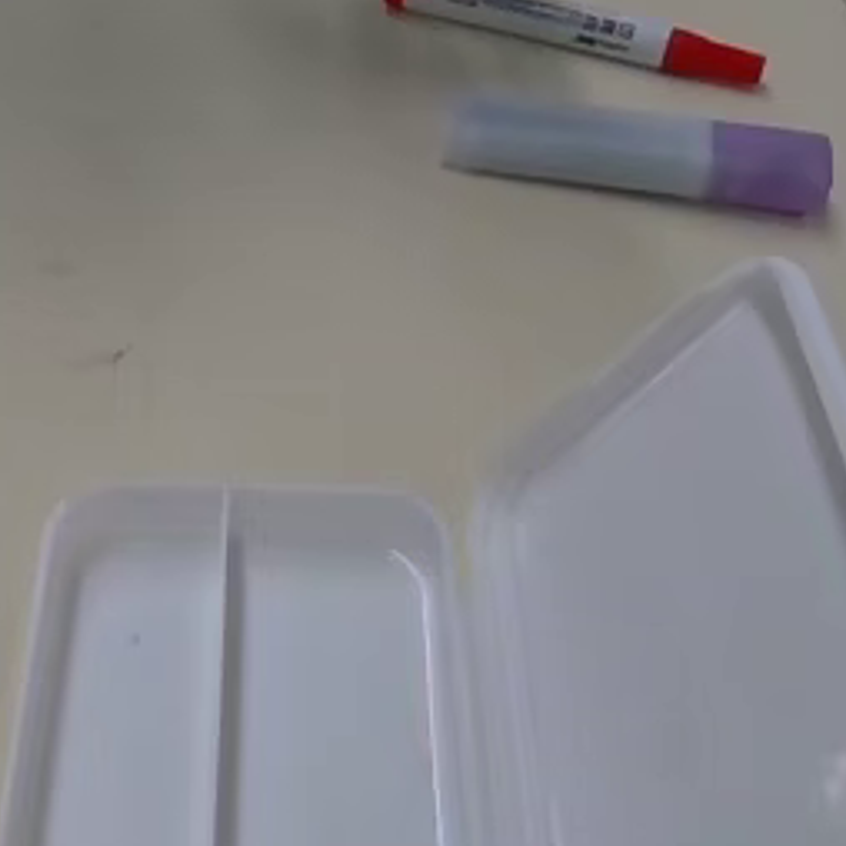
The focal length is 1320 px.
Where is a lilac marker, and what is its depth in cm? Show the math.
Pixel: (654, 154)
Opposite edges: (449, 126), (829, 177)
Apparent size = √((829 − 449)² + (177 − 126)²) = 383 px
True size ≈ 11.2 cm
Distance = focal length × true size / apparent size = 1320 × 11.2 / 383 = 38.6 cm
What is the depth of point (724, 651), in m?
0.210
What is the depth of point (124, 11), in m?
0.455
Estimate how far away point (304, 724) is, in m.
0.269
